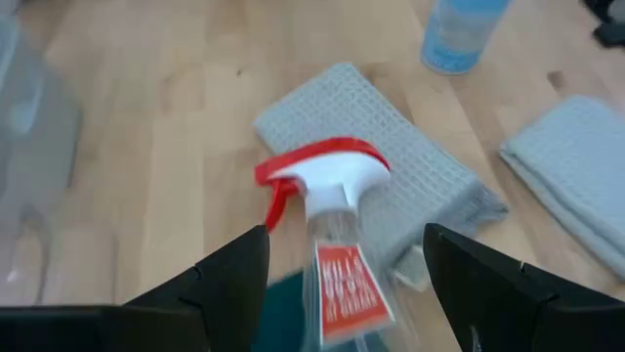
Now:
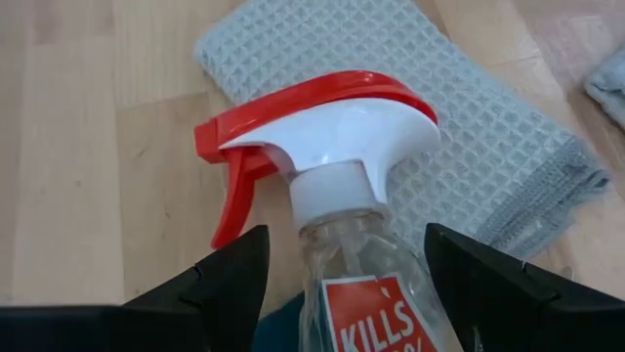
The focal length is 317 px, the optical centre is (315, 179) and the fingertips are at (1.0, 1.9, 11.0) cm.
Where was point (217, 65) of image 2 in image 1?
[266, 131]
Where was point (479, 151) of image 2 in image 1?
[420, 186]
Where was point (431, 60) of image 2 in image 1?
[395, 132]
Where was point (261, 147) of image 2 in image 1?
[290, 178]
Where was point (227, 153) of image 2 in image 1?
[271, 180]
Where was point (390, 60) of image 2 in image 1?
[370, 131]
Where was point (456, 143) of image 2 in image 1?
[407, 181]
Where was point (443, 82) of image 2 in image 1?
[402, 145]
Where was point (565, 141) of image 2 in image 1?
[472, 183]
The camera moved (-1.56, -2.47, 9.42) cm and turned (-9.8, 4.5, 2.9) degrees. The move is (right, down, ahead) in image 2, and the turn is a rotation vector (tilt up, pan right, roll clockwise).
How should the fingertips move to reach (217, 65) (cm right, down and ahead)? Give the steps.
Same point in image 1: (266, 131)
Lens distortion: small
Without the rotation = (266, 131) rotated by (9.8, -4.5, -2.9) degrees = (234, 76)
Shift in x = 234 − 217 = 17 px
Pixels from centre = 234 − 315 = -81 px
Depth = (focal length × move right − pixels from centre × move ahead) ÷ shift = (317 × (-1.56) − (-81) × 9.42) ÷ 17 = (-494.52 − (-763.02)) ÷ 17 = 268.5 ÷ 17 = 15.8 cm
Right of the camera = (x − centre x) × depth ÷ focal length = (217 − 315) × 15.8 ÷ 317 = -4.9 cm
Down from the camera = (y − centre y) × depth ÷ focal length = (65 − 179) × 15.8 ÷ 317 = -5.7 cm
From the fingertips = (right, down, depth) − fingertips = (-4.9, -5.7, 15.8) − (1.0, 1.9, 11.0) = (-5.9, -7.6, 4.8) cm
Between the fingers? no
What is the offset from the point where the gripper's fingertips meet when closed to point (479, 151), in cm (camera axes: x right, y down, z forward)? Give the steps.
Same point in image 1: (420, 186)
Lens distortion: small
Without the rotation = (420, 186) rotated by (9.8, -4.5, -2.9) degrees = (393, 127)
Shift in x = 393 − 479 = -86 px
Pixels from centre = 393 − 315 = 78 px
Depth = (focal length × move right − pixels from centre × move ahead) ÷ shift = (317 × (-1.56) − 78 × 9.42) ÷ (-86) = (-494.52 − 734.76) ÷ (-86) = -1229.28 ÷ (-86) = 14.3 cm
Right of the camera = (x − centre x) × depth ÷ focal length = (479 − 315) × 14.3 ÷ 317 = 7.4 cm
Down from the camera = (y − centre y) × depth ÷ focal length = (151 − 179) × 14.3 ÷ 317 = -1.3 cm
From the fingertips = (right, down, depth) − fingertips = (7.4, -1.3, 14.3) − (1.0, 1.9, 11.0) = (6.4, -3.2, 3.3) cm
Between the fingers? no
